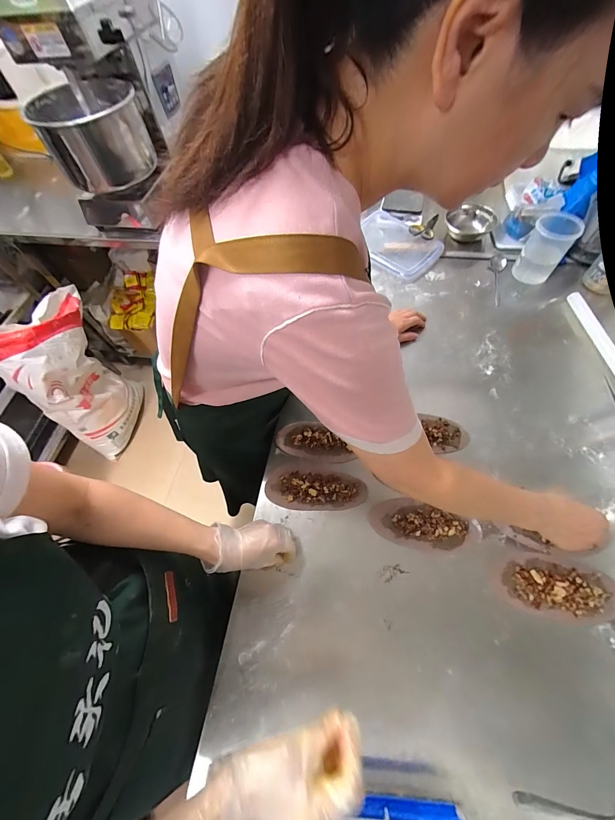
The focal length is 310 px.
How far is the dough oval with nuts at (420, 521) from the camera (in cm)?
55.8
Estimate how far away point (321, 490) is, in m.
0.598
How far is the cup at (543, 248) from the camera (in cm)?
78.6
